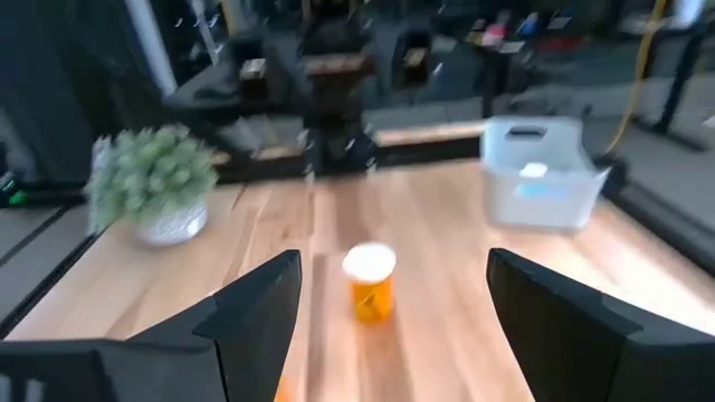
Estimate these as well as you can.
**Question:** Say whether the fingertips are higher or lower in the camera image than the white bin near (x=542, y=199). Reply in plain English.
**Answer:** In the camera image, the fingertips appear lower than the white bin near (x=542, y=199).

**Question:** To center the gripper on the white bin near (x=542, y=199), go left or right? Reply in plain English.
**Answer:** From the hand's current position, the white bin near (x=542, y=199) is to the right.

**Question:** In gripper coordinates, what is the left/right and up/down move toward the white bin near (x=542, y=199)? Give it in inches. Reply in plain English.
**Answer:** The sideways and vertical offset from the gripper's axis to the white bin near (x=542, y=199) is 7.9 in to the right and 3.7 in down.

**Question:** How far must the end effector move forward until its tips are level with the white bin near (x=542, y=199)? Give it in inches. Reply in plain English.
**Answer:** Counting only the direction the gripper points, the white bin near (x=542, y=199) is ahead of the jaw tips by 12.4 in.

